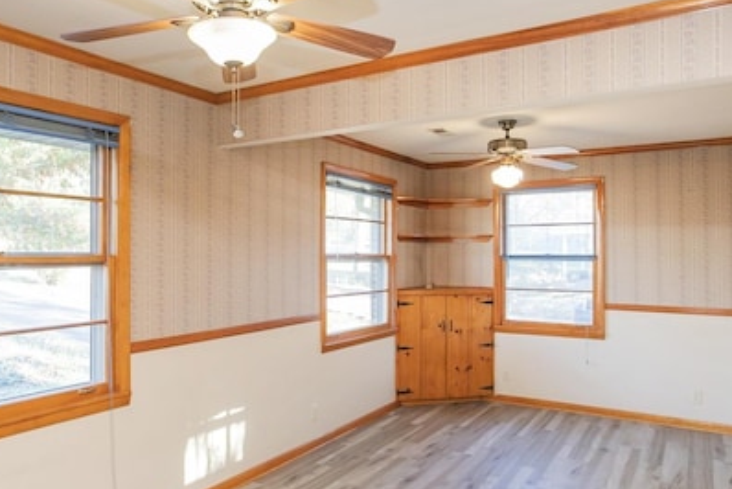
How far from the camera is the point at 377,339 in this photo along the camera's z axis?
18.1 feet

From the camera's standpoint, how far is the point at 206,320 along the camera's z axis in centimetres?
373

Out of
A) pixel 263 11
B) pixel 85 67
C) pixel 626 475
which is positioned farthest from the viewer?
pixel 626 475

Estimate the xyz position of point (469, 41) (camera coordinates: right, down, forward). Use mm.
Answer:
(490, -961, 2817)

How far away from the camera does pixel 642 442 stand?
486cm

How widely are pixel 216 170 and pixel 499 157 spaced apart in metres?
2.14

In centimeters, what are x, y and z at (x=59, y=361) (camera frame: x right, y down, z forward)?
(-157, 60, 299)

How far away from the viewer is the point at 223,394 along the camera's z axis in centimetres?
383

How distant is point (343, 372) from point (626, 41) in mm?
3428

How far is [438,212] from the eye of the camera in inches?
261

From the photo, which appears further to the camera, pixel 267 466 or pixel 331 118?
pixel 267 466

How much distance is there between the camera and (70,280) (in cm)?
304

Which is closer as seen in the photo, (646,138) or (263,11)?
(263,11)

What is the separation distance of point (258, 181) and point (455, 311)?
276cm

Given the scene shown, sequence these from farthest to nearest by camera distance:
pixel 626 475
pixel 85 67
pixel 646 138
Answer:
1. pixel 646 138
2. pixel 626 475
3. pixel 85 67

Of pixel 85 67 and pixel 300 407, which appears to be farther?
pixel 300 407

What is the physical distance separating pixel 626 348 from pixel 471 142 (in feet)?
7.90

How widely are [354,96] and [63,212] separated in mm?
1626

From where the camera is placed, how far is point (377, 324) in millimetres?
5712

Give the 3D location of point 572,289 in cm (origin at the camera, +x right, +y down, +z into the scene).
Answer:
(202, 44, 583)

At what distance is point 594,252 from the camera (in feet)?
18.7

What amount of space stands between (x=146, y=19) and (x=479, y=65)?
1.52 metres

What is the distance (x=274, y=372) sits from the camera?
4.27m
